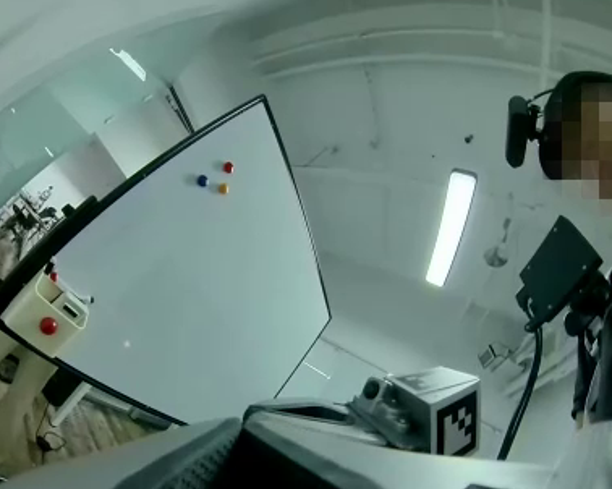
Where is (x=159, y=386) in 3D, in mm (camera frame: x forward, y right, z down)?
(534, -409, 400)

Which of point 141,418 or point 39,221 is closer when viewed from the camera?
point 141,418

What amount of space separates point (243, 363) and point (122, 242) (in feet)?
2.112

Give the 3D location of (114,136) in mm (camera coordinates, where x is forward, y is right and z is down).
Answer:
(2718, -2524, -1663)

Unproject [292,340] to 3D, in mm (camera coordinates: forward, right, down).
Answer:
(1101, -53, 453)

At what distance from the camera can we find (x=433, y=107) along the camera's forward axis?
82.28 inches

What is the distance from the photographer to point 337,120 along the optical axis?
2.666m

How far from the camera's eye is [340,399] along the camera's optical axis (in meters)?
3.082

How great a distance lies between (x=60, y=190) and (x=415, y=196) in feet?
14.965

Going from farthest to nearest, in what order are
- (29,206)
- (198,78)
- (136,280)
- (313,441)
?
(29,206)
(198,78)
(136,280)
(313,441)

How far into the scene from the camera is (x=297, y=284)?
104.4cm

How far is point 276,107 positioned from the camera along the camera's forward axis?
2896 mm

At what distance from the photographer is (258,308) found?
855mm

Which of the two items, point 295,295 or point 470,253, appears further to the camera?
point 470,253

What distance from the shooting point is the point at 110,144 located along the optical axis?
8.843 feet

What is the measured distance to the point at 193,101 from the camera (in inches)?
71.43

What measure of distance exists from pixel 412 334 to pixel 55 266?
3.814m

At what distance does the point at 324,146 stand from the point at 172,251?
2.748 meters

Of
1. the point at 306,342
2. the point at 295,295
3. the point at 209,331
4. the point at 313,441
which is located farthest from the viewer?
the point at 306,342

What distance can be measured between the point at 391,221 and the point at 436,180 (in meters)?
0.797

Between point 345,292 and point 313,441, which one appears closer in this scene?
point 313,441

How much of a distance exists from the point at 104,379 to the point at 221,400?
1.605 ft

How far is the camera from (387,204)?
10.007 ft
